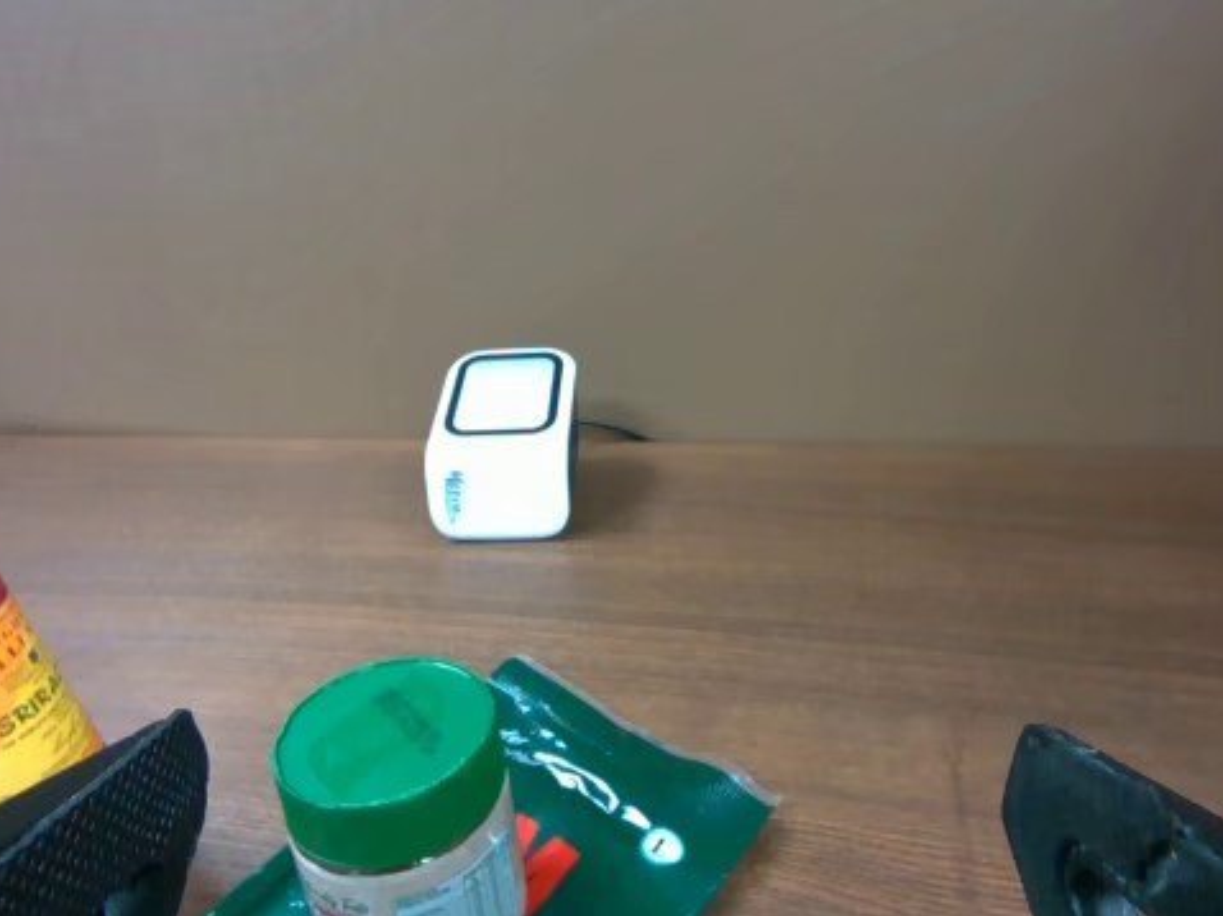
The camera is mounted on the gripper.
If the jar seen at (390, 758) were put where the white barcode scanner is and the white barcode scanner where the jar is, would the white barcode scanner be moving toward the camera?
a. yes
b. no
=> a
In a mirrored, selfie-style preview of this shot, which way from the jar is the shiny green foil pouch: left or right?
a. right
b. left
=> b
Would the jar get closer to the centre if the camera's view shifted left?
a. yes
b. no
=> a
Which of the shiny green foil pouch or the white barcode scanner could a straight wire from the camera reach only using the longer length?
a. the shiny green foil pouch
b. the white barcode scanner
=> b
